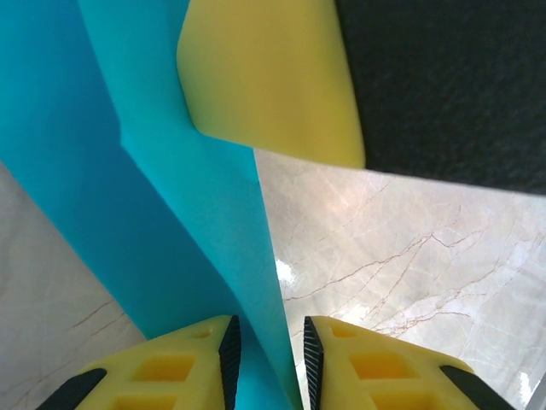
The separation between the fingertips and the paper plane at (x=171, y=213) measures 1.7in.
